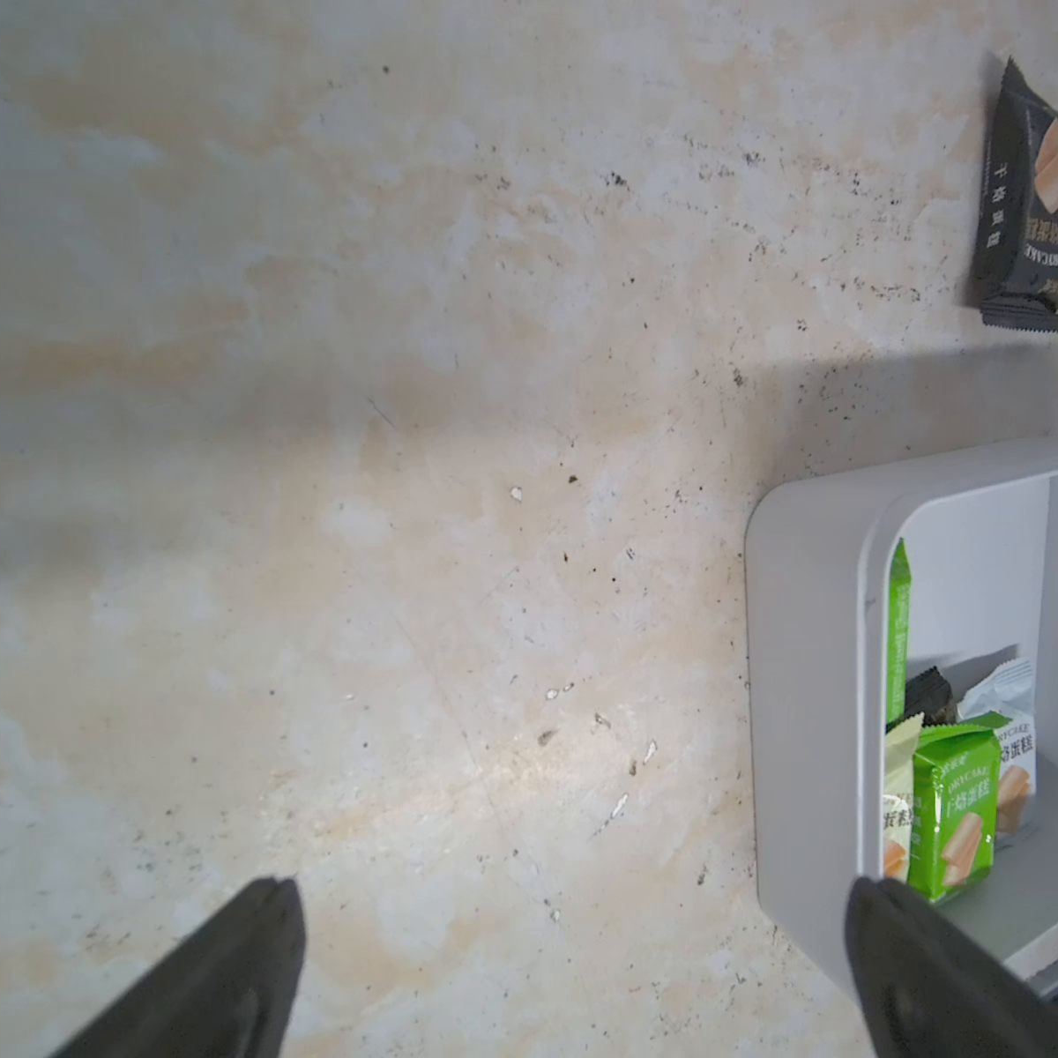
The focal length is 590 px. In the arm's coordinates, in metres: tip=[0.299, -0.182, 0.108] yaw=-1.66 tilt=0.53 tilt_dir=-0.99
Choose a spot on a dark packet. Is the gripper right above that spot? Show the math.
Dark packet: at (927, 690)
Where the gripper would land: (415, 674)
Error right in the picture ≈ 0.217 m
Error up in the picture ≈ -0.035 m
Picture right, in the arm's axes = (cos(yaw), sin(yaw)) = (cos(-1.66), sin(-1.66)) = (-0.089, -0.996)
Picture up, in the arm's axes = (-sin(yaw), cos(yaw)) = (0.996, -0.089)
Move = error right × picture right + error up × picture up = 0.217 × (-0.089, -0.996) + (-0.035) × (0.996, -0.089) = (-0.054, -0.213) m
Target = tip + move = (0.299, -0.182) + (-0.054, -0.213) = (0.245, -0.395) m
Length of the move = √((-0.054)² + (-0.213)²) = 0.220 m
Lined up (within 0.02 m)? 0.220 ≥ 0.02, so no
